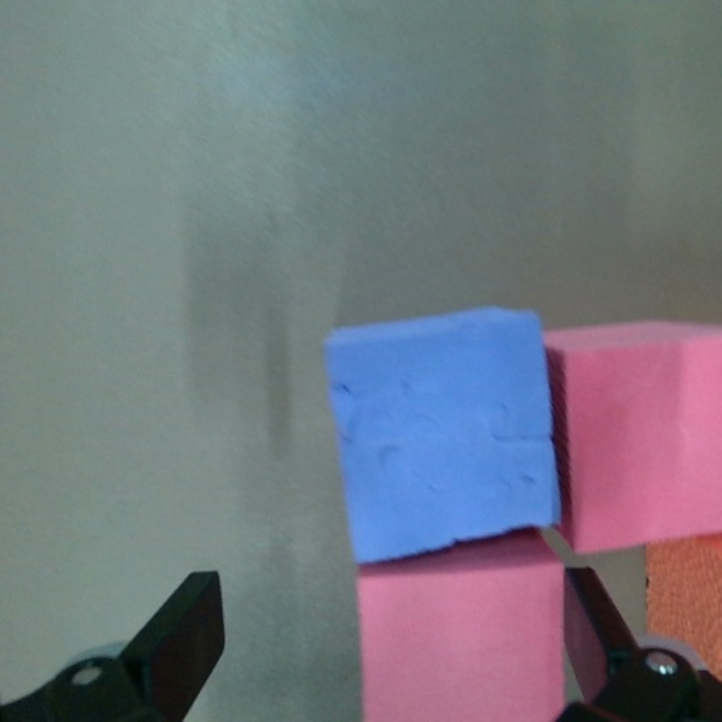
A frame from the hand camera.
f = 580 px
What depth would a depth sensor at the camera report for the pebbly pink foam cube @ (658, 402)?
It's 15.9 centimeters away.
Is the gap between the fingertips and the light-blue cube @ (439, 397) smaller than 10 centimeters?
Yes
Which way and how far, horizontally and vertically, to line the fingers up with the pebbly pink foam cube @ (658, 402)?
Move 7.3 centimeters right and 4.9 centimeters up to align with the pebbly pink foam cube @ (658, 402).
